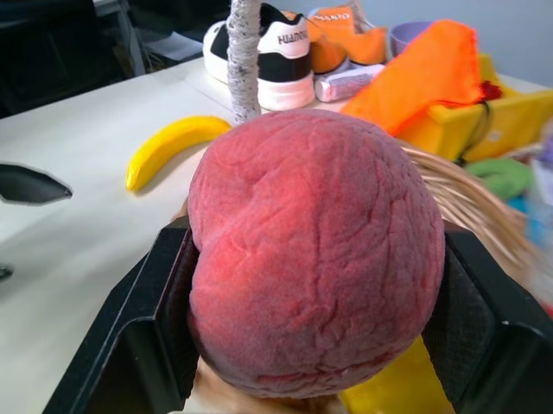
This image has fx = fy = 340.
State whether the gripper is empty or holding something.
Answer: The gripper is holding something between its jaws.
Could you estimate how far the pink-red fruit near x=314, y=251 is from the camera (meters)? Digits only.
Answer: 0.058
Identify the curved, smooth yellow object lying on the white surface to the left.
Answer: A banana, likely a toy
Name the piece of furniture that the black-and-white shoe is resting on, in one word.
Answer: Table
